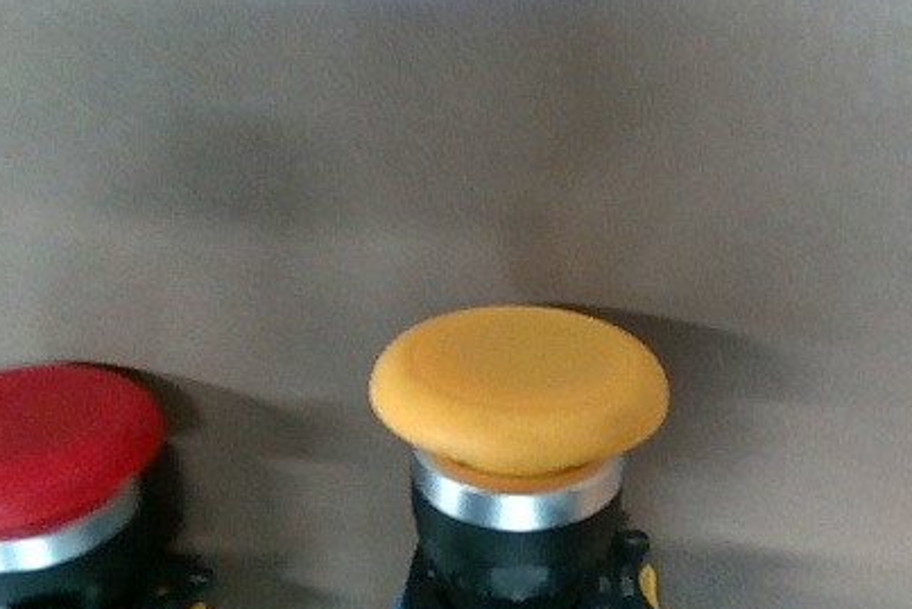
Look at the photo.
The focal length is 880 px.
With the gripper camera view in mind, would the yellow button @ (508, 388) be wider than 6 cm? nope
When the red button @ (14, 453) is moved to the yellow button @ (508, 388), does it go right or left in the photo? right
